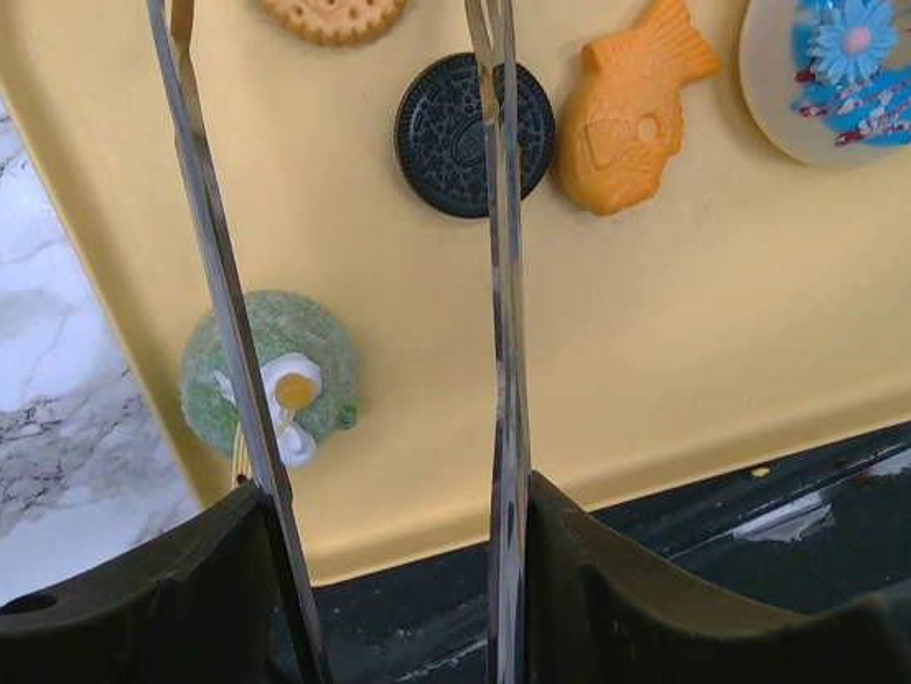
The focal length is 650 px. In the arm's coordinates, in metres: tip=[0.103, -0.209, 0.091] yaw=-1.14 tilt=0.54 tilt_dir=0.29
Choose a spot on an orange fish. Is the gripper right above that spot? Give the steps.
Orange fish: at (620, 122)
Spot straight below the gripper: (392, 381)
Gap right in the picture ≈ 0.066 m
Gap up in the picture ≈ 0.082 m
Picture right, in the arm's axes = (cos(yaw), sin(yaw)) = (cos(-1.14), sin(-1.14)) = (0.418, -0.909)
Picture up, in the arm's axes = (-sin(yaw), cos(yaw)) = (0.909, 0.418)
Move = gap right × picture right + gap up × picture up = 0.066 × (0.418, -0.909) + 0.082 × (0.909, 0.418) = (0.102, -0.026) m
New position = tip + move = (0.103, -0.209) + (0.102, -0.026) = (0.205, -0.235) m
Length of the move = √(0.102² + (-0.026)²) = 0.105 m
Lined up (within 0.02 m)? 0.105 ≥ 0.02, so no
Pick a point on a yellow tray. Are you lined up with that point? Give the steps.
Yellow tray: at (760, 313)
Spot straight below the gripper: (392, 381)
Gap right in the picture ≈ 0.128 m
Gap up in the picture ≈ 0.022 m
Picture right, in the arm's axes = (cos(yaw), sin(yaw)) = (cos(-1.14), sin(-1.14)) = (0.418, -0.909)
Picture up, in the arm's axes = (-sin(yaw), cos(yaw)) = (0.909, 0.418)
Move = gap right × picture right + gap up × picture up = 0.128 × (0.418, -0.909) + 0.022 × (0.909, 0.418) = (0.074, -0.107) m
New position = tip + move = (0.103, -0.209) + (0.074, -0.107) = (0.177, -0.316) m
Length of the move = √(0.074² + (-0.107)²) = 0.130 m
Lined up (within 0.02 m)? 0.130 ≥ 0.02, so no
